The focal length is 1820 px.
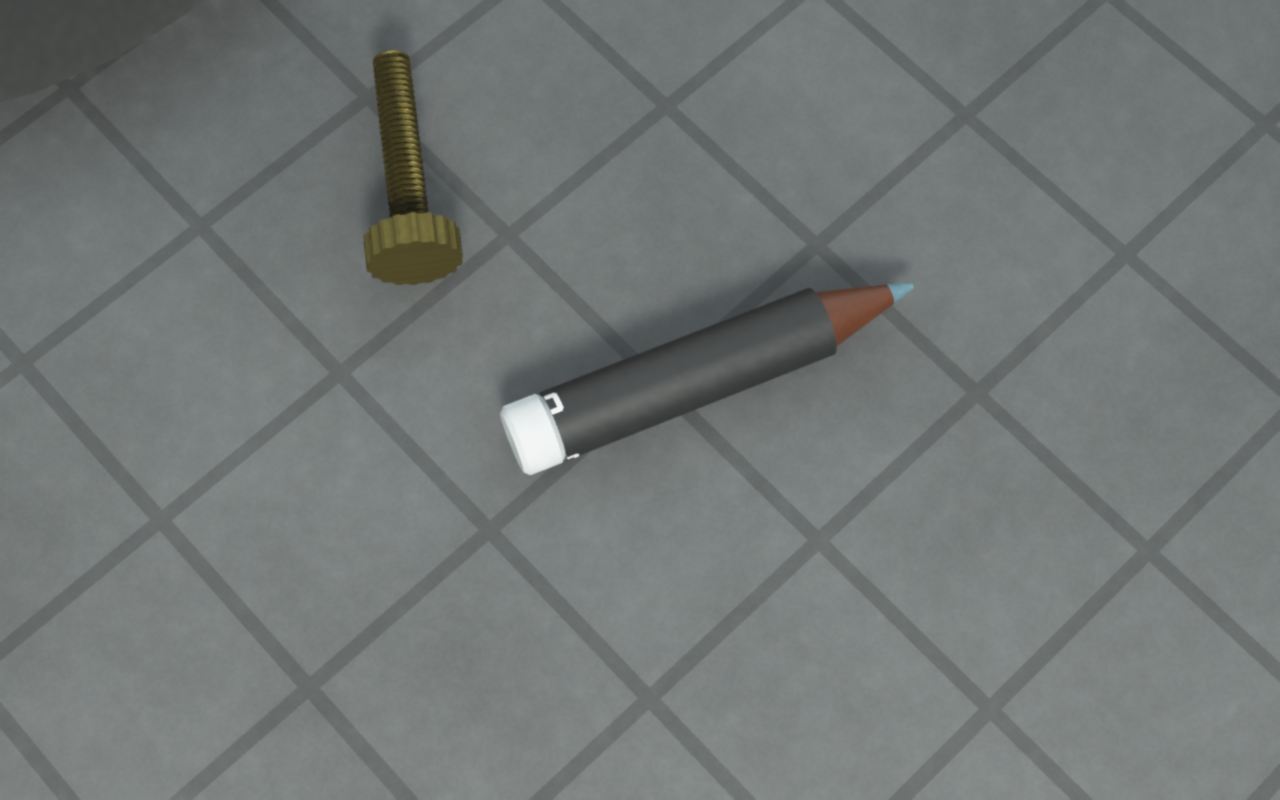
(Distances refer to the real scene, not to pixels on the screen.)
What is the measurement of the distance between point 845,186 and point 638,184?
0.141ft

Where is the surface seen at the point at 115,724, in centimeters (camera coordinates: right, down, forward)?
(-9.7, 6.0, 33.5)

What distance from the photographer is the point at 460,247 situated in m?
0.36

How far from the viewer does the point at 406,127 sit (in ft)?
1.21

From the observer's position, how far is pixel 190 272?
37.0cm

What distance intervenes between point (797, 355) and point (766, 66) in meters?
0.07

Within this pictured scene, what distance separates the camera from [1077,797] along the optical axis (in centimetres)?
33.2

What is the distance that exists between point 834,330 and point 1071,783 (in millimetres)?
95

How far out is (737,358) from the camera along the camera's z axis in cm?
34.9

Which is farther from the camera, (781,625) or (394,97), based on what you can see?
(394,97)

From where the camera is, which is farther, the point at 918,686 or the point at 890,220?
the point at 890,220

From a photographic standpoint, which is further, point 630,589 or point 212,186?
point 212,186

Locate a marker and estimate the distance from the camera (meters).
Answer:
(688, 373), 0.347 meters

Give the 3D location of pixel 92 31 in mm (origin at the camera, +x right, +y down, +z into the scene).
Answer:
(-112, -75, 372)

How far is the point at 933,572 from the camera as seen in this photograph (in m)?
0.35

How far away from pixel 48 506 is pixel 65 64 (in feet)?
0.29

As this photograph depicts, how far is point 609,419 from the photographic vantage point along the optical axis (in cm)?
34.5

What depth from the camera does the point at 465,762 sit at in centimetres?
33.3
